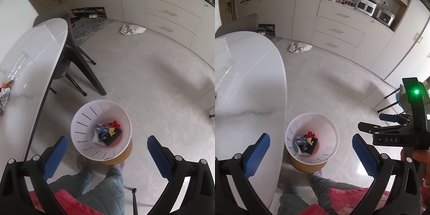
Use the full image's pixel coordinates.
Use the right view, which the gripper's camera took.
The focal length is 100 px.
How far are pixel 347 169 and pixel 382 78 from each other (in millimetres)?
1745

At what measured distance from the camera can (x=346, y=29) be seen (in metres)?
1.208

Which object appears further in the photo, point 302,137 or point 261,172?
point 302,137

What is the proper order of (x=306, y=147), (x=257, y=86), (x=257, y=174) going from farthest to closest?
(x=306, y=147) → (x=257, y=86) → (x=257, y=174)

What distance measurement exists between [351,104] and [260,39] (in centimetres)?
117.1

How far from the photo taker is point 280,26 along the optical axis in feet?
4.434

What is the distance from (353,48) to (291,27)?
114.4 cm

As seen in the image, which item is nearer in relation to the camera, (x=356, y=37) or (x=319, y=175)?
(x=319, y=175)

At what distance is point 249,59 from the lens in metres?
0.280

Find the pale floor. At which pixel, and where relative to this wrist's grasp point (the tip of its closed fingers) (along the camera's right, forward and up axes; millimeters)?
(337,86), offset (223, 1207, 318)

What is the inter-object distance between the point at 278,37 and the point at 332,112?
72.14 inches

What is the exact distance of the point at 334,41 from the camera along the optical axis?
1465mm

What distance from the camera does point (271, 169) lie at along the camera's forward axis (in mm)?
170

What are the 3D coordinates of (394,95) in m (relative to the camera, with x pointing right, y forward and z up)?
(1.511, 1.723, 0.249)

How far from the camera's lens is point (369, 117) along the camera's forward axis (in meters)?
1.267

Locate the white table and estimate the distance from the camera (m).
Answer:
[250, 99], 0.222 m

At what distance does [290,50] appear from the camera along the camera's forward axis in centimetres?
143.5

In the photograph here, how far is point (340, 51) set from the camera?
1.590m

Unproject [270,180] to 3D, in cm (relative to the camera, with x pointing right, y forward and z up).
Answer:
(-10.6, 15.7, -15.9)
